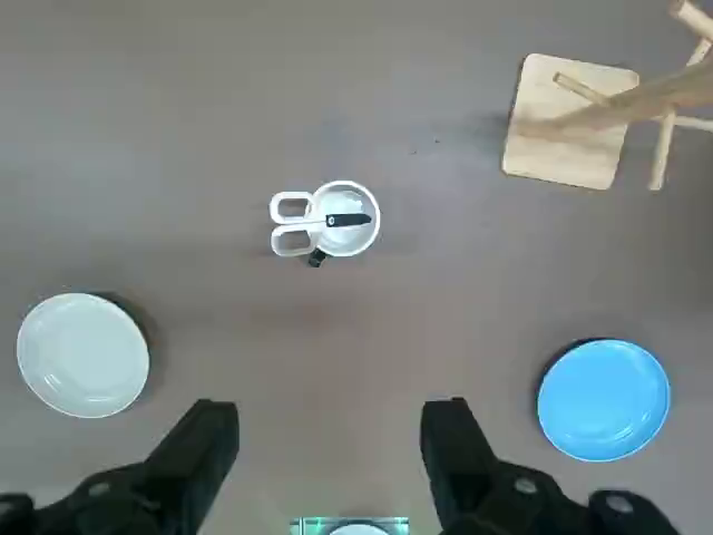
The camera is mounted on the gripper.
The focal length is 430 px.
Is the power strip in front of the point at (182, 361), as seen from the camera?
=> I'd need a view that shows the power strip, and this one doesn't.
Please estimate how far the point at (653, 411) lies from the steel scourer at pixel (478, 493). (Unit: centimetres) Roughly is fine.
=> This photo doesn't show any steel scourer.
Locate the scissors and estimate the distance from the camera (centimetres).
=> (299, 224), 56 cm
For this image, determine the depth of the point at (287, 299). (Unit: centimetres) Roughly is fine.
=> 65 cm
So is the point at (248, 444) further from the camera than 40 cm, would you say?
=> yes
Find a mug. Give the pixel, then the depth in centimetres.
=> (339, 220), 56 cm
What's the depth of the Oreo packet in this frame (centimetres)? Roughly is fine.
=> There isn't an Oreo packet in this view.
